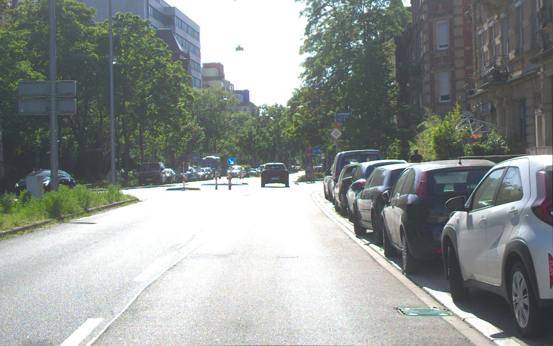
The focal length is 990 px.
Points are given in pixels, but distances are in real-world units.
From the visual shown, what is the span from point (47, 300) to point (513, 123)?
34.5m

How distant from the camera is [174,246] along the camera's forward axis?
18.1 metres

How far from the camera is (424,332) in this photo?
30.0ft

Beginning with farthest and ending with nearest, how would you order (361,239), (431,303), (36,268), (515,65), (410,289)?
(515,65), (361,239), (36,268), (410,289), (431,303)

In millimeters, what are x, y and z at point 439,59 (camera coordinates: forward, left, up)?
(68270, -11422, 7546)

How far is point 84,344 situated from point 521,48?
34830 millimetres

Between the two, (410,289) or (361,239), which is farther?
(361,239)

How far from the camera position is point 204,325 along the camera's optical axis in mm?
9361

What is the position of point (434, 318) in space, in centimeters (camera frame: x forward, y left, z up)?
(994, -161, -149)

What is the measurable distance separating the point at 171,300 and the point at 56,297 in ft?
4.40

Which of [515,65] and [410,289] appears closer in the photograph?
[410,289]

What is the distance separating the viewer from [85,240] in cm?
1931

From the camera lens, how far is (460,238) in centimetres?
1050

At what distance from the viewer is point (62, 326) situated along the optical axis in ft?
30.0

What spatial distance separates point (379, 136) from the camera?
260 ft

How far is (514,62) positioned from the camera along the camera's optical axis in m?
42.6

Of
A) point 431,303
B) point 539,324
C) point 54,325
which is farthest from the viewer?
point 431,303

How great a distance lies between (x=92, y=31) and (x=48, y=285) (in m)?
67.6

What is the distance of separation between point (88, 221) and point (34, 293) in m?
14.7

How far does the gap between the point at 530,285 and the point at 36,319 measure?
466 cm

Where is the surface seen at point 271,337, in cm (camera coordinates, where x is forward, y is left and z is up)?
(870, 3, -147)

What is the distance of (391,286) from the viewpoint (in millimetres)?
12465

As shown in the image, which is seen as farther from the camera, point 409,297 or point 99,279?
point 99,279
